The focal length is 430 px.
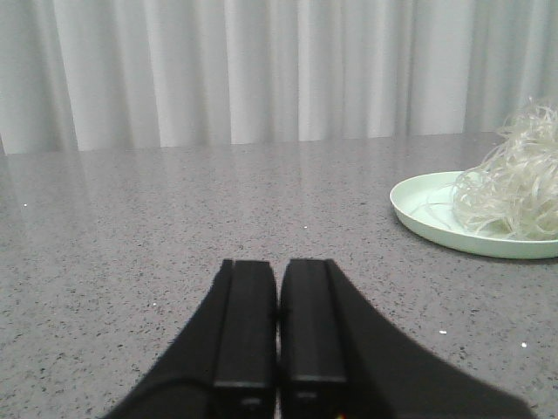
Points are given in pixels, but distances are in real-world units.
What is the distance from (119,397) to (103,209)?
0.312m

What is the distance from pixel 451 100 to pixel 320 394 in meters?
0.795

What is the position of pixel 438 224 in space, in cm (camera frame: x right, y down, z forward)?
(15.0, 3.3, 40.4)

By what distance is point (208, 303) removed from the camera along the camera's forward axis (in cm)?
9.2

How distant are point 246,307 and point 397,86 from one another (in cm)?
75.5

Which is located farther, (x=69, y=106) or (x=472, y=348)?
(x=69, y=106)

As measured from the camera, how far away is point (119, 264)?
36.4 centimetres

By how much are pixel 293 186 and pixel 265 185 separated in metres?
0.037

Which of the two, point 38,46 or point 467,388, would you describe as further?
point 38,46

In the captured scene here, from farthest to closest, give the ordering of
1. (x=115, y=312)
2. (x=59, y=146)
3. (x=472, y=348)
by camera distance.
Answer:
(x=59, y=146)
(x=115, y=312)
(x=472, y=348)

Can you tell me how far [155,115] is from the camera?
0.788 metres

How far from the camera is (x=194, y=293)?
315 millimetres

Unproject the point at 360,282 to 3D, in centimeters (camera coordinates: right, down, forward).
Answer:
(6.0, 6.9, 31.9)

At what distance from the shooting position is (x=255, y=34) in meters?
0.748

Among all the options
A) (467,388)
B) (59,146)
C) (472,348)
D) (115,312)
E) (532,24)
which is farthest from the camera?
(59,146)

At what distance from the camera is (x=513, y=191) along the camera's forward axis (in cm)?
35.4

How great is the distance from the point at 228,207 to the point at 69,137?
48.8cm

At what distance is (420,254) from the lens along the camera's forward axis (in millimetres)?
356

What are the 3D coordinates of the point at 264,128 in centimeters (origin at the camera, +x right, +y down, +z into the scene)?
(-2.9, -11.6, 80.7)

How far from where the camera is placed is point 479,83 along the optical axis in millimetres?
792

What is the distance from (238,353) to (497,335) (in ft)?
0.762

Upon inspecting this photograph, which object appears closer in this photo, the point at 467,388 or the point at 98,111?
the point at 467,388

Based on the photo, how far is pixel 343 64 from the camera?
0.771 metres
